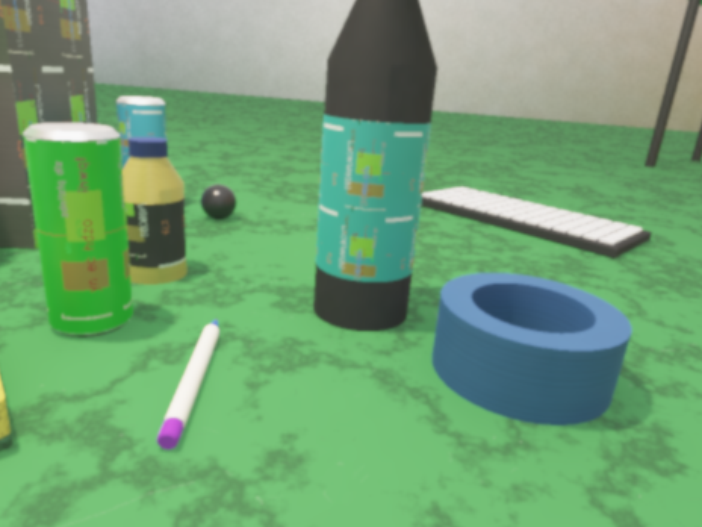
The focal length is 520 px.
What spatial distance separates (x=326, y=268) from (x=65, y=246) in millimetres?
170

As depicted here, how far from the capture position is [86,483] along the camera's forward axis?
0.23 m

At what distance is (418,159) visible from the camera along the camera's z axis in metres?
0.35

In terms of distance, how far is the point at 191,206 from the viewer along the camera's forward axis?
26.89 inches

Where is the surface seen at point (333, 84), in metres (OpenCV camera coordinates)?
(-0.011, -0.118, 0.341)

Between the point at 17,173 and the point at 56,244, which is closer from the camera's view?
the point at 56,244

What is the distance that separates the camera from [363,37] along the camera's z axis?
0.32m

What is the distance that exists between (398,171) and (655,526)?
0.24 m

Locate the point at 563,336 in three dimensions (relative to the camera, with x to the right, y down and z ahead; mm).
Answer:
(119, 41, 291)

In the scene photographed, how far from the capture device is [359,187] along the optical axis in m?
0.35

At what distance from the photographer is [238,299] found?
0.42m

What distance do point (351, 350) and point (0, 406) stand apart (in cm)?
20.1

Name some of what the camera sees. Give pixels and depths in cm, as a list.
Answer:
- keyboard [539, 221]: 67.8 cm
- bottle [153, 214]: 41.5 cm
- ball [218, 202]: 61.0 cm

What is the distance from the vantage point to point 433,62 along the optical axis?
33.9 centimetres

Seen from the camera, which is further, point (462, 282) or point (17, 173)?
point (17, 173)

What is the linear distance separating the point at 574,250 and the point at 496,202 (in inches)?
6.96

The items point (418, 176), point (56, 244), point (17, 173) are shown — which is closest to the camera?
point (56, 244)

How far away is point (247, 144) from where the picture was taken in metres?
1.28
